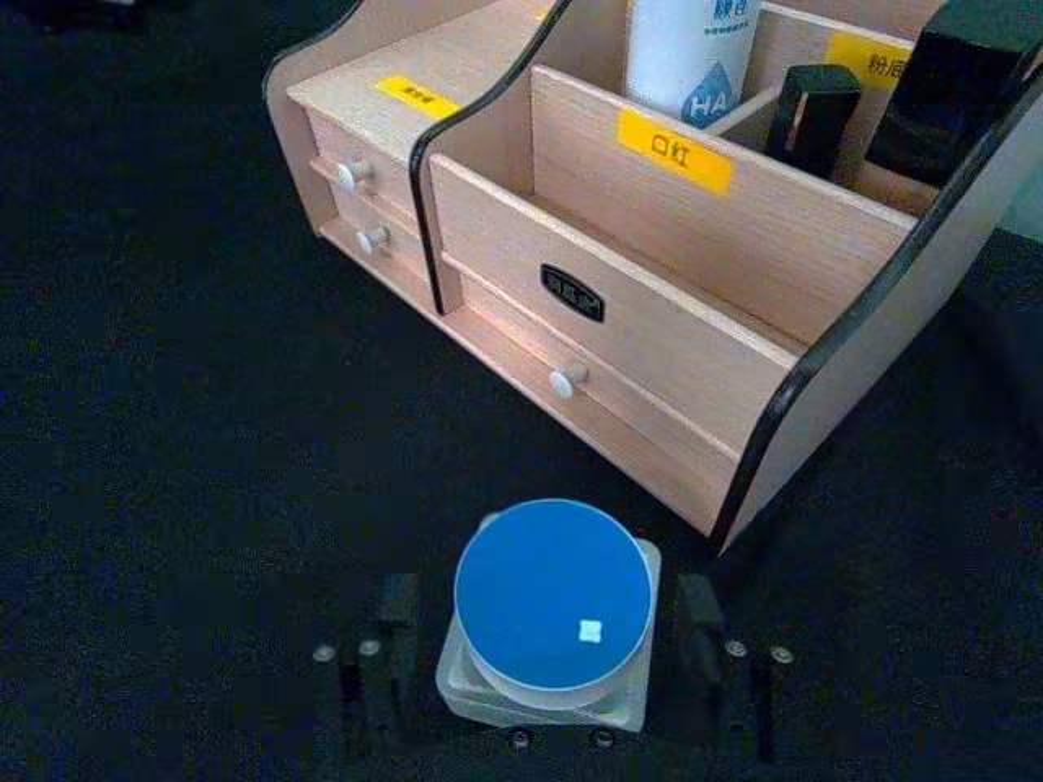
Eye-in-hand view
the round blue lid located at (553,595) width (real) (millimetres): 50
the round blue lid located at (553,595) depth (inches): 6.5
